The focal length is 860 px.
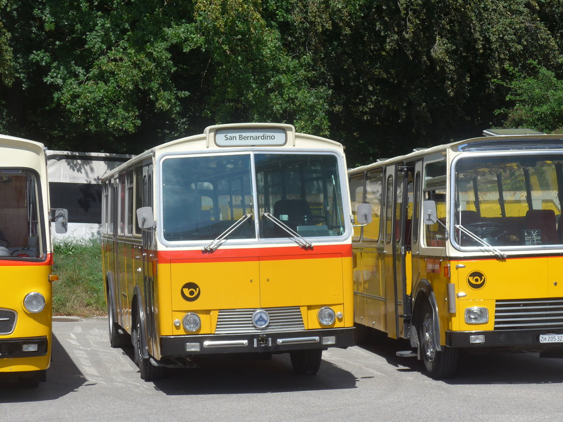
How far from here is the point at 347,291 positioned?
9423 mm

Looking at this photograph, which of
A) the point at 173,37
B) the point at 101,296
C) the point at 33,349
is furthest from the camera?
the point at 173,37

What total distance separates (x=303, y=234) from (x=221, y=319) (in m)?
1.30

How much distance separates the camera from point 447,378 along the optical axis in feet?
33.4

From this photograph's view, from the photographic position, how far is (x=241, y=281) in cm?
914

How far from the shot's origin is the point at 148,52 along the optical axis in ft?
78.5

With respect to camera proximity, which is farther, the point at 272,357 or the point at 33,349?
the point at 272,357

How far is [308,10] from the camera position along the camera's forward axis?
25.2 m

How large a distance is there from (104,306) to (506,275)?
1172 cm

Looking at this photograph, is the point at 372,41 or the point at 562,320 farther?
the point at 372,41

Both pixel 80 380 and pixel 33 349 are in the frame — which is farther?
pixel 80 380

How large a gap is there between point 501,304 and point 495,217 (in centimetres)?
107

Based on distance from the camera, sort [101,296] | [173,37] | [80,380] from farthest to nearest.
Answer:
1. [173,37]
2. [101,296]
3. [80,380]

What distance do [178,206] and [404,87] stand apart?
19558 mm

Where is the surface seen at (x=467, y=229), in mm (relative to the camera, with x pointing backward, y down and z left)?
(-9661, 205, -2093)

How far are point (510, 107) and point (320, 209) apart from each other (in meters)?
20.4

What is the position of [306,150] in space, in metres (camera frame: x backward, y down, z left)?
(-9.66, -0.68, -0.28)

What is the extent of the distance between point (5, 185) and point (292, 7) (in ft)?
63.1

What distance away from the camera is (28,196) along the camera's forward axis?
9.27 meters

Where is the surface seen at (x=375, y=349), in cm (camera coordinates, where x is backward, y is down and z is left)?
(-1369, 221, -151)

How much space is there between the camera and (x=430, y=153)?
10444mm

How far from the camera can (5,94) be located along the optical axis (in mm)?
28662

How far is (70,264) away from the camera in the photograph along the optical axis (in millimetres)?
20683
